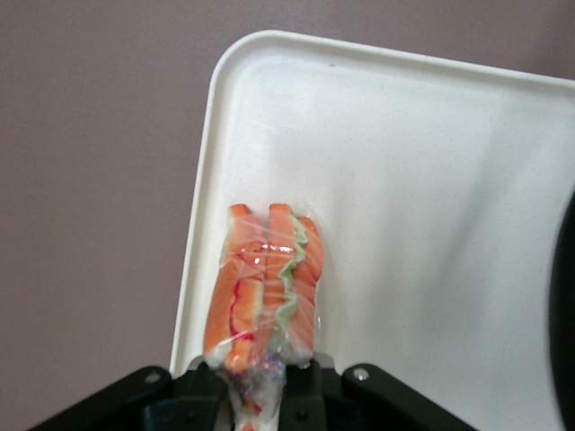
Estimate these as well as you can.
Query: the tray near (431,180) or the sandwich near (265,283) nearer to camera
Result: sandwich
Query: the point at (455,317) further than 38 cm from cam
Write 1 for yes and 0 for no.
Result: 0
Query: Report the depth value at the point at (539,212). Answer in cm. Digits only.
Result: 18.4
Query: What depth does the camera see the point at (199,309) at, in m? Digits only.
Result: 0.223
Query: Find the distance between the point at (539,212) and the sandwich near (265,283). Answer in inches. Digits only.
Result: 6.1
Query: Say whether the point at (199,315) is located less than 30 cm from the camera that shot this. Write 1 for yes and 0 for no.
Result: 1
